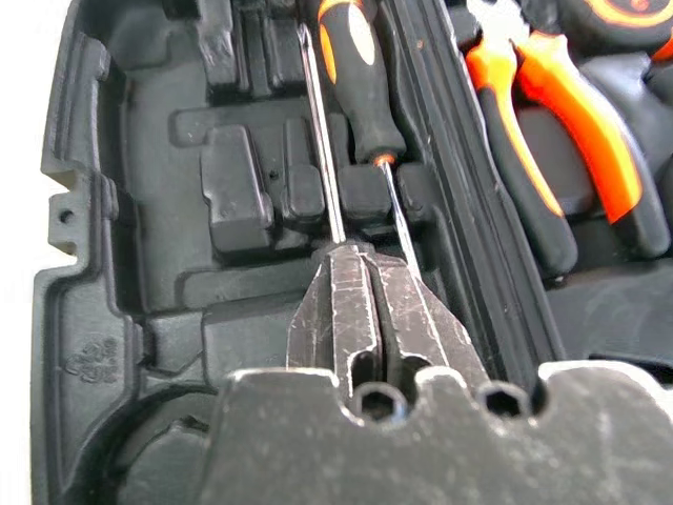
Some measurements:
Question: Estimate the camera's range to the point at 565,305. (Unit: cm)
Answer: Approximately 13.4 centimeters

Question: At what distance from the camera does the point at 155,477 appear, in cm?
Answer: Approximately 11.9 centimeters

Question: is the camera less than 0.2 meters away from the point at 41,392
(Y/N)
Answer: Y

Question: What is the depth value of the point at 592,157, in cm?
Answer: Approximately 15.7 centimeters

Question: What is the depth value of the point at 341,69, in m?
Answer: Approximately 0.166 meters

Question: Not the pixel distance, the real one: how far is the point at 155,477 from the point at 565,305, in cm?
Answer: Approximately 13.6 centimeters

